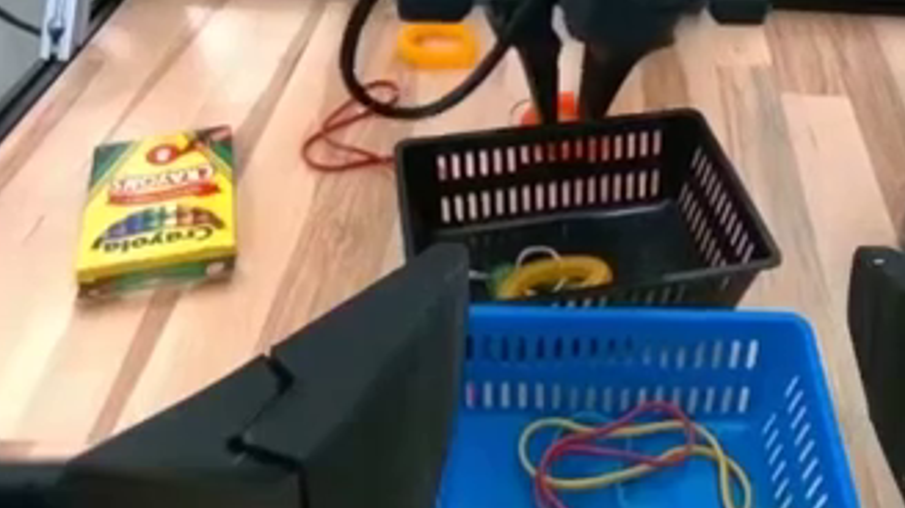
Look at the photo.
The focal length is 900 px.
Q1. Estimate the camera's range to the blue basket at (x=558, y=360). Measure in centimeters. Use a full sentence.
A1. The blue basket at (x=558, y=360) sits 35.6 cm from the camera.

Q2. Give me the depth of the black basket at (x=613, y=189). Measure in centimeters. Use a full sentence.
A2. The camera is separated from the black basket at (x=613, y=189) by 46.1 cm.

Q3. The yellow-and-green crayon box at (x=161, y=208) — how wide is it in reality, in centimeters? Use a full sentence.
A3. A grasp on the yellow-and-green crayon box at (x=161, y=208) requires a jaw opening of about 7.3 cm.

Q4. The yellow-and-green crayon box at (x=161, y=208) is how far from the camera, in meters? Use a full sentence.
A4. The camera is separated from the yellow-and-green crayon box at (x=161, y=208) by 0.449 m.

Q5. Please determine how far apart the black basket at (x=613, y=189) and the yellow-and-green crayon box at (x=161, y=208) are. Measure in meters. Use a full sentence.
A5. As the crow flies, the black basket at (x=613, y=189) to the yellow-and-green crayon box at (x=161, y=208) is 0.229 m.

